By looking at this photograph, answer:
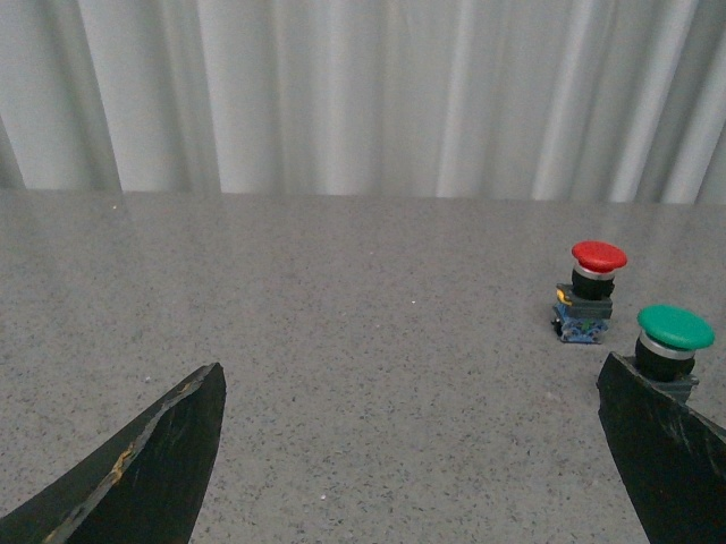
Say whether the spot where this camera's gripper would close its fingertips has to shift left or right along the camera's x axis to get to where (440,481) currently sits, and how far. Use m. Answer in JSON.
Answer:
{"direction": "right", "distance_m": 0.034}

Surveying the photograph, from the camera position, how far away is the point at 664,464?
0.080 meters

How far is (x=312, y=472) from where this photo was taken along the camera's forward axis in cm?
25.0

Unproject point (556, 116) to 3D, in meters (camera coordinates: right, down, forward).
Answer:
(0.261, -0.219, 0.605)

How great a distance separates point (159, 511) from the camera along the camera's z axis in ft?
0.243

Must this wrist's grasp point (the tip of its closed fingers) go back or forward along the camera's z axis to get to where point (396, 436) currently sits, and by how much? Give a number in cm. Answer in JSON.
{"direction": "forward", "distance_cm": 17.1}

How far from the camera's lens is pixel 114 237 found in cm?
52.7

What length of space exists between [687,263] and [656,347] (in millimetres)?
309

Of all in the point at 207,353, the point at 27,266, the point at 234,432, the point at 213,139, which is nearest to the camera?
the point at 234,432

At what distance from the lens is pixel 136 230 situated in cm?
54.5

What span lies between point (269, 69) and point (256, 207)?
7.24 inches

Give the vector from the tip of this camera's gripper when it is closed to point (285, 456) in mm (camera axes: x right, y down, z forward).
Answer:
(-53, 81, 158)

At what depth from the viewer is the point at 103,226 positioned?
55.8cm

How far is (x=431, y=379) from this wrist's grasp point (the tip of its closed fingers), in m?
0.227

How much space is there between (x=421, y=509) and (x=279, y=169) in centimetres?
53.9

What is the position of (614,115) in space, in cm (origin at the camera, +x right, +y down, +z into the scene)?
(34.6, -22.5, 61.7)

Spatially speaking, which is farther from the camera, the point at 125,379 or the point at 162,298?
the point at 162,298

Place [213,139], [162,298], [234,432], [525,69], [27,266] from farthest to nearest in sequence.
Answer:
[213,139] > [525,69] > [27,266] > [162,298] > [234,432]

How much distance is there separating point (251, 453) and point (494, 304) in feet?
0.814

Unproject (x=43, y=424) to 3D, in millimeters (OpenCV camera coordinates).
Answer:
(-197, 90, 277)

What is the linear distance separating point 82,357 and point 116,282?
11.6cm

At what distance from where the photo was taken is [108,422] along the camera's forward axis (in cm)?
28.0

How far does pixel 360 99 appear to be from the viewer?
0.605 m

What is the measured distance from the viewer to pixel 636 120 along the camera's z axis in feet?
1.981

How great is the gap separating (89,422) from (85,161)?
0.540 meters

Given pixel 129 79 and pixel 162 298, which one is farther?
pixel 129 79

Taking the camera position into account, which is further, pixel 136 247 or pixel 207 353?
pixel 136 247
